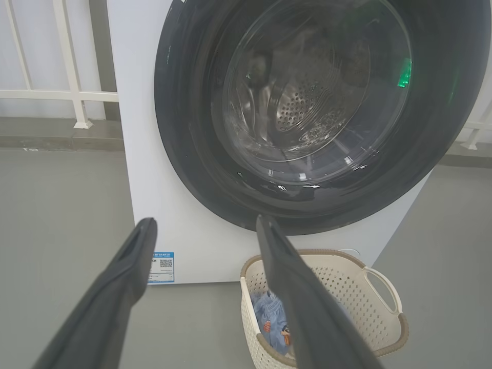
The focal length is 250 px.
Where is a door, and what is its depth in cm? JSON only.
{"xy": [189, 132], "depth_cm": 36.9}
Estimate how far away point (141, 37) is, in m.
0.320
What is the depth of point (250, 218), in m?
0.452
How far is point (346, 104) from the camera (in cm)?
42.5
